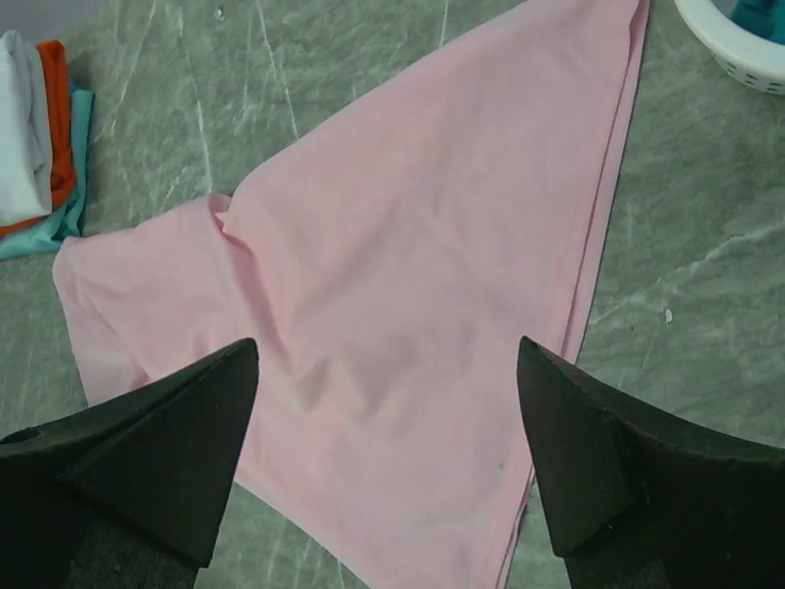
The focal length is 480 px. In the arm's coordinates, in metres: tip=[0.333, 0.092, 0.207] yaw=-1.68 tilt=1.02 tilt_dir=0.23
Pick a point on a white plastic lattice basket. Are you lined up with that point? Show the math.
White plastic lattice basket: pixel (751, 58)
Where the gripper would land if it went straight down: (537, 335)
Offset right in the picture ≈ 0.111 m
Offset up in the picture ≈ 0.119 m
Picture right, in the arm's axes = (cos(yaw), sin(yaw)) = (cos(-1.68), sin(-1.68)) = (-0.109, -0.994)
Picture up, in the arm's axes = (-sin(yaw), cos(yaw)) = (0.994, -0.109)
Move = offset right × picture right + offset up × picture up = 0.111 × (-0.109, -0.994) + 0.119 × (0.994, -0.109) = (0.106, -0.123) m
Target = tip + move = (0.333, 0.092) + (0.106, -0.123) = (0.439, -0.031) m
Distance to move = √(0.106² + (-0.123)²) = 0.162 m
Lined up (within 0.02 m)? 0.162 ≥ 0.02, so no
